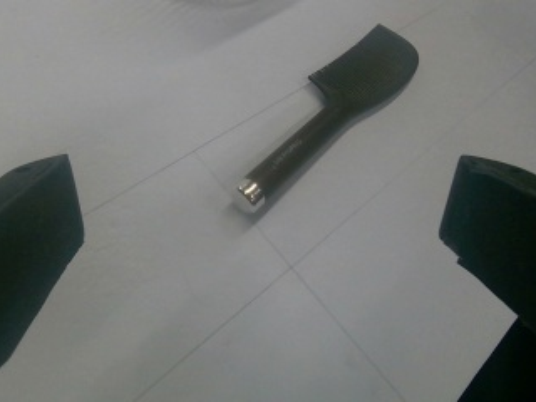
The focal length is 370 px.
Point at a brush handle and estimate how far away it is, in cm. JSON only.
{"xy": [280, 166], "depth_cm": 21.2}
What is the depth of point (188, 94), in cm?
24.6
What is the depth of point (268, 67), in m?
0.27
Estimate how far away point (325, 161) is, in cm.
24.2
